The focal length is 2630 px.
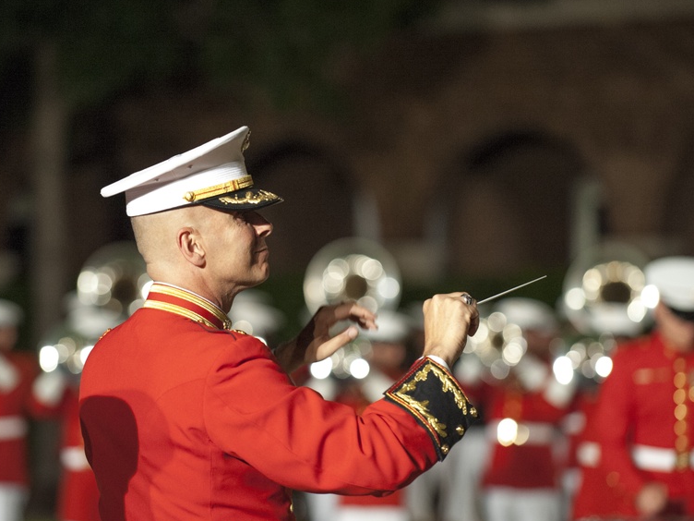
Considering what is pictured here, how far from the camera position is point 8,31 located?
95.8ft

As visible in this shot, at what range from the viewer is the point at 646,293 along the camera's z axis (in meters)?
12.4

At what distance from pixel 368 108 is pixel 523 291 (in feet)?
21.8

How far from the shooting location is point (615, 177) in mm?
33709

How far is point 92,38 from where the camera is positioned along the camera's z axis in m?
29.3

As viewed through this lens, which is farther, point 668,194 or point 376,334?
point 668,194

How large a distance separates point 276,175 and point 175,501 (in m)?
33.1

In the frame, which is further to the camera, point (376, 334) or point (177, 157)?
point (376, 334)

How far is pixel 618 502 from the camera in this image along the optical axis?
40.4 feet

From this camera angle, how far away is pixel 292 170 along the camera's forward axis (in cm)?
3897

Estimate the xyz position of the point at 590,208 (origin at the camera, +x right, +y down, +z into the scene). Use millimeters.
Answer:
(3450, -740, 37395)

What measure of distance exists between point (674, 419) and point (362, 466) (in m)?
6.74

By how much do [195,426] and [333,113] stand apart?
86.2ft

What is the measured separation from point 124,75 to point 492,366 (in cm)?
846

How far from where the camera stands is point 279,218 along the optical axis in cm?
3906

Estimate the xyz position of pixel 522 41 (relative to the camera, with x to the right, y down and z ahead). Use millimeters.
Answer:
(2285, -2849, 34271)

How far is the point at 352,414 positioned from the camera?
17.8 feet

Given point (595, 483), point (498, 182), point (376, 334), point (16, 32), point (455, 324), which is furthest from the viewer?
point (498, 182)

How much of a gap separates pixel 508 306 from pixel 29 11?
8.57 meters

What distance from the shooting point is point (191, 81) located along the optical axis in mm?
36651

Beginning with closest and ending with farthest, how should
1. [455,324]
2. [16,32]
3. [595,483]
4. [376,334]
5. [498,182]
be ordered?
[455,324], [595,483], [376,334], [16,32], [498,182]

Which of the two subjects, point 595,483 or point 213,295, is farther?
point 595,483

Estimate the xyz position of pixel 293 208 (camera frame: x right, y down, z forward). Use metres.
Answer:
(-0.79, -0.78, 39.16)
